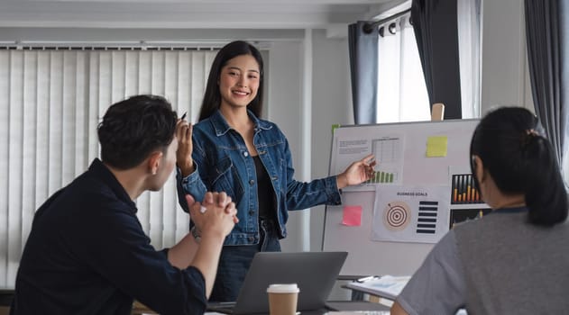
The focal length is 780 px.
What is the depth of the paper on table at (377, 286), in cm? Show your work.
Opposite edges: (343, 286), (403, 288)
Actual size ≈ 19.5 cm
Apparent size = √((403 - 343)² + (288 - 286)²) = 60 px
Distance from the camera = focal length × actual size / apparent size = 780 × 19.5 / 60 = 253.5 cm
